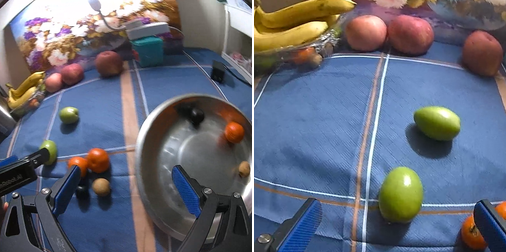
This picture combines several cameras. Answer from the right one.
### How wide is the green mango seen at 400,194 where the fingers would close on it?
3.8cm, roughly.

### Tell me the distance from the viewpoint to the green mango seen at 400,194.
The green mango seen at 400,194 sits about 14.3cm away.

